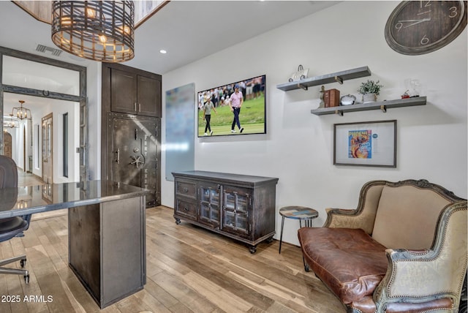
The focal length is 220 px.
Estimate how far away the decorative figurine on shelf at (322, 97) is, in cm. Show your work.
Opposite edges: (321, 85), (321, 107)
True span ~ 25.3 cm
Apparent span = 107 - 85 = 22 px
Distance from the camera = focal length * true span / apparent span = 220 * 25.3 / 22 = 253.0 cm
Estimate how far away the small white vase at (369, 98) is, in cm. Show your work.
Opposite edges: (362, 98), (377, 97)
True span ~ 14.5 cm
Apparent span = sqrt((377 - 362)**2 + (98 - 97)**2) = 15 px
Distance from the camera = focal length * true span / apparent span = 220 * 14.5 / 15 = 212.7 cm
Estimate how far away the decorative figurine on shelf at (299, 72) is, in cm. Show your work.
Opposite edges: (302, 64), (289, 82)
True span ~ 26.3 cm
Apparent span = sqrt((302 - 289)**2 + (82 - 64)**2) = 22 px
Distance from the camera = focal length * true span / apparent span = 220 * 26.3 / 22 = 263.0 cm
